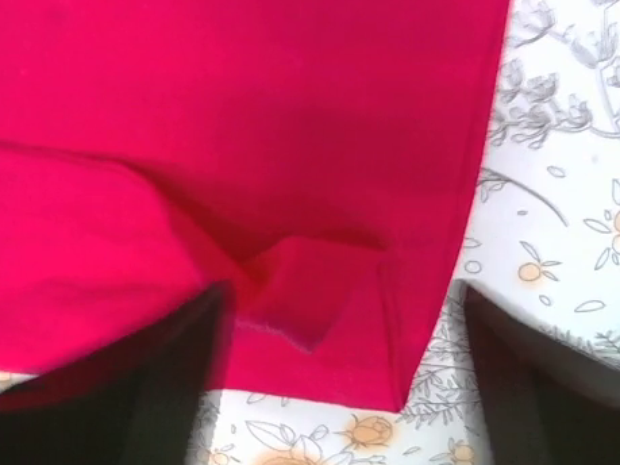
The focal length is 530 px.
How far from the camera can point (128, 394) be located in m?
0.080

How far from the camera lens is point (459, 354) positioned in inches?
8.87

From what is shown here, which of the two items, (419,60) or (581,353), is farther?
(419,60)

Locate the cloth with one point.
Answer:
[319,299]

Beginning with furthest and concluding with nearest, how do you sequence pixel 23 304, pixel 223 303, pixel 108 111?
pixel 23 304 > pixel 108 111 > pixel 223 303

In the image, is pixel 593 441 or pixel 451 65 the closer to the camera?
pixel 593 441

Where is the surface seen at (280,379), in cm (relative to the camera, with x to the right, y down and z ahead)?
(-1.3, 6.7, 24.5)

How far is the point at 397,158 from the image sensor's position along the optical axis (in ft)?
0.647

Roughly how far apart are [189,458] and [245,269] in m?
0.115

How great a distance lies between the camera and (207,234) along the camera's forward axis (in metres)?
0.222

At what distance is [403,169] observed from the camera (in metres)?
0.198

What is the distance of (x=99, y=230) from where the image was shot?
230 millimetres

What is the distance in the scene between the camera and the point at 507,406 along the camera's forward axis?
0.093 metres

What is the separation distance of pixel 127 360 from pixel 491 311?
0.073 metres

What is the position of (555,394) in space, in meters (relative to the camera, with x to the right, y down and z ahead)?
(0.034, 0.022, 0.072)

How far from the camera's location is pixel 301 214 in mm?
212

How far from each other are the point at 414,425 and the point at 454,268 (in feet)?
0.270

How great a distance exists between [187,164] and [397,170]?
0.082 meters
